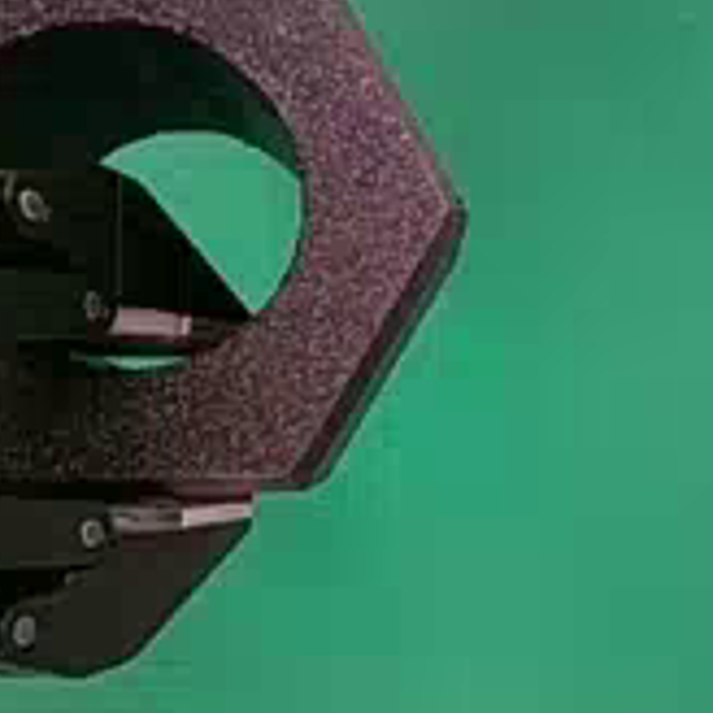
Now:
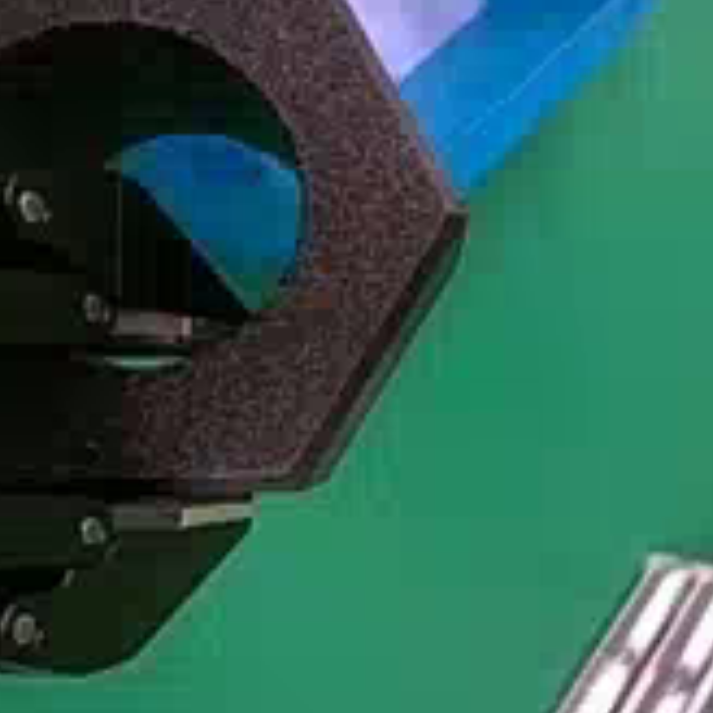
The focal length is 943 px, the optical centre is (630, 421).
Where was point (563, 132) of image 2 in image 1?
out of view
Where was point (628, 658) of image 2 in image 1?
out of view
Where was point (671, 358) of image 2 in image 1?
out of view
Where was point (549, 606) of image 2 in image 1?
out of view
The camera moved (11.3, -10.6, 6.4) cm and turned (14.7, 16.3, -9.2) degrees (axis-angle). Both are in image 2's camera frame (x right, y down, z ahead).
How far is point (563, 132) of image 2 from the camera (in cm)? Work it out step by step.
Same point in image 1: out of view, so can't triangulate
Estimated depth ≈ 54.8 cm
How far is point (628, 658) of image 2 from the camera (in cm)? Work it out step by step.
Same point in image 1: out of view, so can't triangulate
Estimated depth ≈ 59.2 cm
